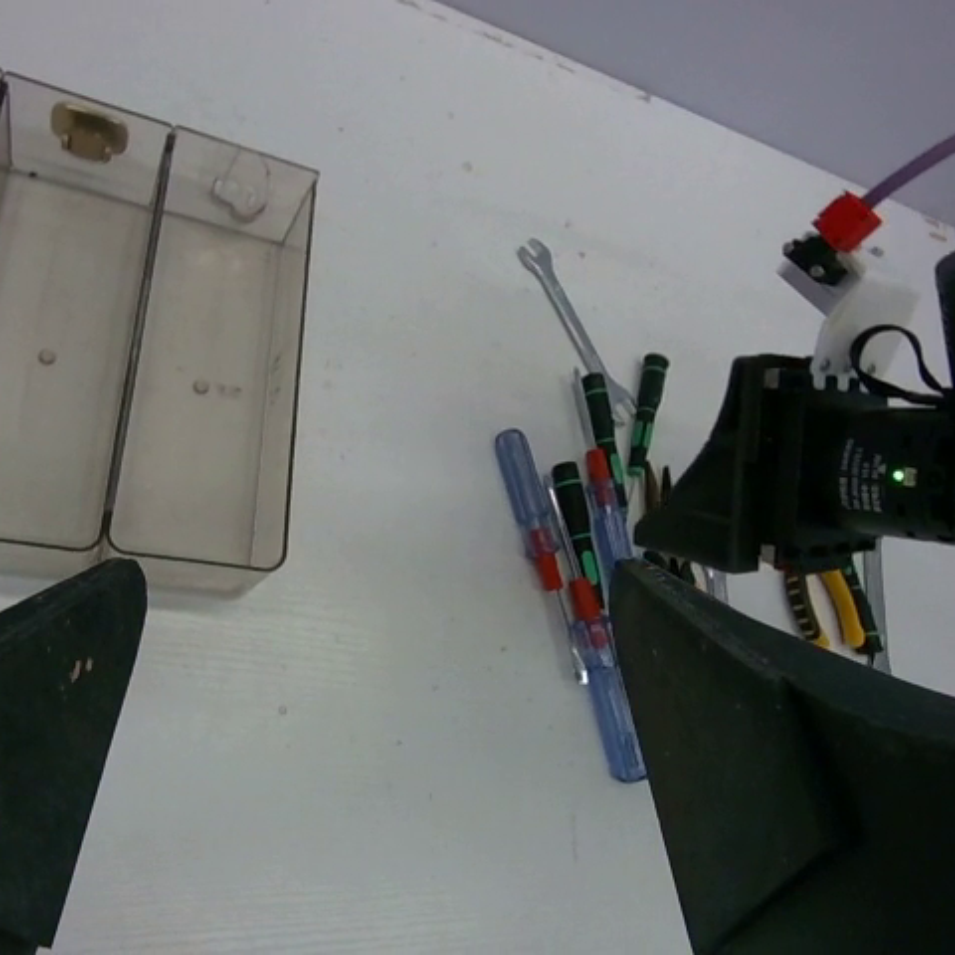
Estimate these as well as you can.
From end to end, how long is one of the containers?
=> ~21.3cm
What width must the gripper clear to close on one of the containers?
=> ~8.6cm
